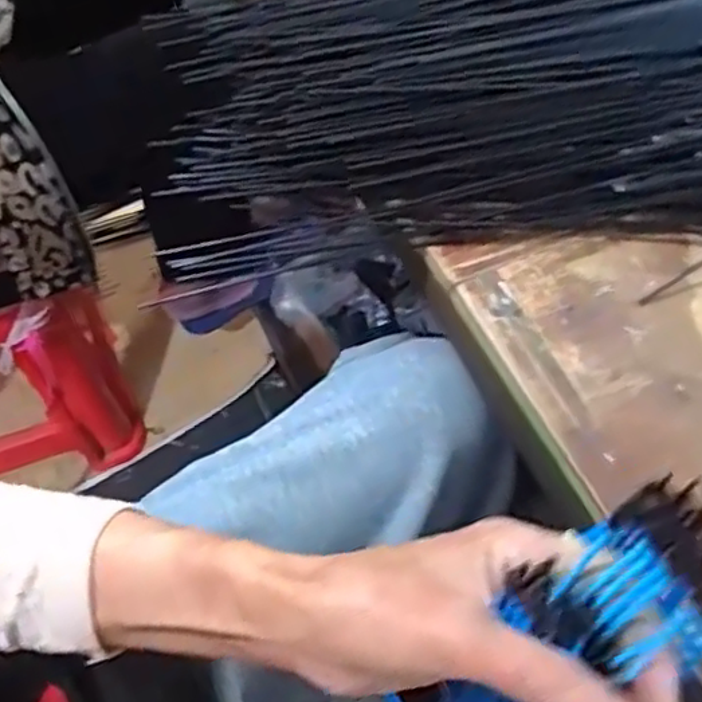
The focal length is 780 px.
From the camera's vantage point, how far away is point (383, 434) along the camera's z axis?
0.49 metres

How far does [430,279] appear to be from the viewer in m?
0.50

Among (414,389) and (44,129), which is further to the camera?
(44,129)

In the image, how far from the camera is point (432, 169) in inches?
18.86

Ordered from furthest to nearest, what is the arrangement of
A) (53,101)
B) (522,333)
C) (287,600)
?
(53,101) → (522,333) → (287,600)

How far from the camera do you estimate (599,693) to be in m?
0.26

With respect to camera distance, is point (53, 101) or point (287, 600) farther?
point (53, 101)

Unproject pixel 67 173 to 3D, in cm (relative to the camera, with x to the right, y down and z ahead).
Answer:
(-28.1, -17.6, 75.6)

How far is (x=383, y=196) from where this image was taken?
487 mm

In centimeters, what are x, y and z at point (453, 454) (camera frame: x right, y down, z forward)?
(6.3, 6.4, 49.5)

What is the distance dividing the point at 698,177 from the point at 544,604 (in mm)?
326

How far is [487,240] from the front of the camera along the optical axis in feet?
1.63

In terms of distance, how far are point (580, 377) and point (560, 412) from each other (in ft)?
0.08

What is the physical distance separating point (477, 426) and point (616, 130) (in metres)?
0.20

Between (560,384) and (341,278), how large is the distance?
669mm

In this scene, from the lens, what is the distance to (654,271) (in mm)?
496

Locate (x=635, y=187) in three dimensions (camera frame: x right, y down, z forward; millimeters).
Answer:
(173, -101, 481)

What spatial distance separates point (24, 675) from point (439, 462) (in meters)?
0.26

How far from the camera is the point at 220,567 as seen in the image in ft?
1.02

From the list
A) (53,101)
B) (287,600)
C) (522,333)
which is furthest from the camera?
(53,101)

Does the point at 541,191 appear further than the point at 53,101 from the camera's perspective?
No

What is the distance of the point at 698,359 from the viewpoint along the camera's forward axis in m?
0.47

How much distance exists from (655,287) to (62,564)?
1.218 feet
